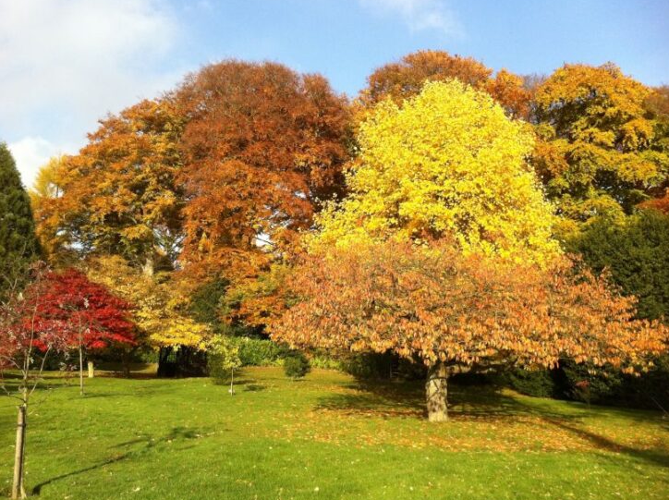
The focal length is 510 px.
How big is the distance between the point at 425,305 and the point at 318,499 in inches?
240

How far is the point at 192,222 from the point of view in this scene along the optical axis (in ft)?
96.1

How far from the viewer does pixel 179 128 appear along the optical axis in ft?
118

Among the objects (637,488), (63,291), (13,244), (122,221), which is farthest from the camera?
(122,221)

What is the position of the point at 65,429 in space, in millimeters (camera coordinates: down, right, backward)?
(4427, -6654, -12624)

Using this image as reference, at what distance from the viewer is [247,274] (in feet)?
93.8

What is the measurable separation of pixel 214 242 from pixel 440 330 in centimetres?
2097

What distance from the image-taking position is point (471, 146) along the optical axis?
1959 cm

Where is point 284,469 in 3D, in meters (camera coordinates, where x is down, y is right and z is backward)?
(3.91, -0.90, -9.06)

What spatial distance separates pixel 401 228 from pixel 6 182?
879 inches

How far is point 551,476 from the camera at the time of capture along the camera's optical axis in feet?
29.3

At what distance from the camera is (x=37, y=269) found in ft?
30.4

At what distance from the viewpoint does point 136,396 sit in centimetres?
1837

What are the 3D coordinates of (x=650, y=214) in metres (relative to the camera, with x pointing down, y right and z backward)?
(-1.39, 12.48, -19.82)

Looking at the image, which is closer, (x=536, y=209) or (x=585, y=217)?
(x=536, y=209)

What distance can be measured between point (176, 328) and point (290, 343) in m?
12.6

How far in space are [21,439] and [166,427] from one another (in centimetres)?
576

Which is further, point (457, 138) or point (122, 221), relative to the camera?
point (122, 221)

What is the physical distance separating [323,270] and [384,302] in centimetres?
211

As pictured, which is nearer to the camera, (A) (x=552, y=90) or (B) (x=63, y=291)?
(B) (x=63, y=291)

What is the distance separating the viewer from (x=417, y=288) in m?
13.0

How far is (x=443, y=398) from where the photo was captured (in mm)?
14900

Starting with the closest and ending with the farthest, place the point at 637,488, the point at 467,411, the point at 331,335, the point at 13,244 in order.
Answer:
1. the point at 637,488
2. the point at 331,335
3. the point at 467,411
4. the point at 13,244
